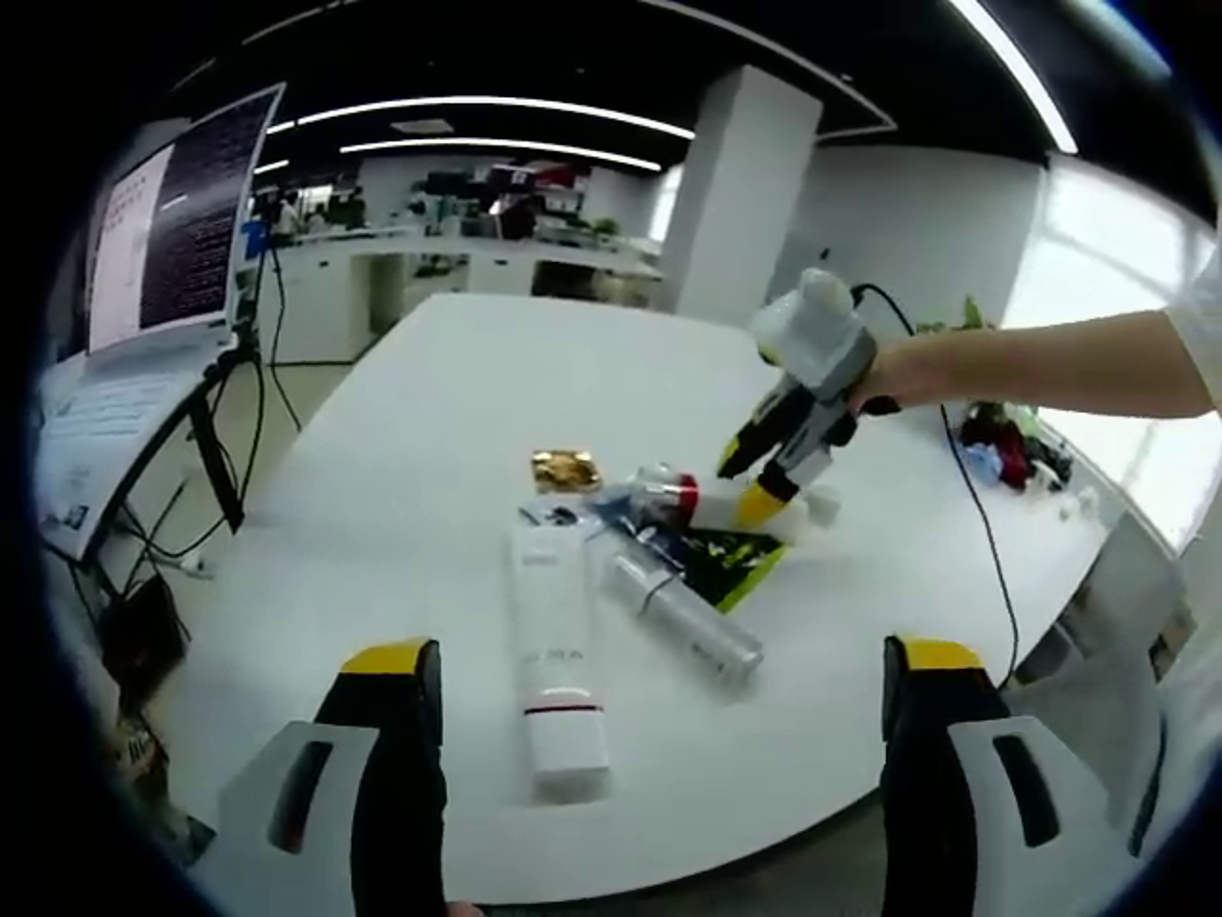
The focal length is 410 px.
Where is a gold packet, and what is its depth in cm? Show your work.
Location: (562, 469)
Endpoints: (533, 470), (596, 470)
Span in the image = 596 - 533 = 63 px
Real span ≈ 6.2 cm
Depth = focal length × real span / span in the image = 410 × 6.2 / 63 = 40.3 cm
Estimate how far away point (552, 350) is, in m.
0.668
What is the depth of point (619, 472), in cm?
40.4
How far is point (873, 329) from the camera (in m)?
2.447
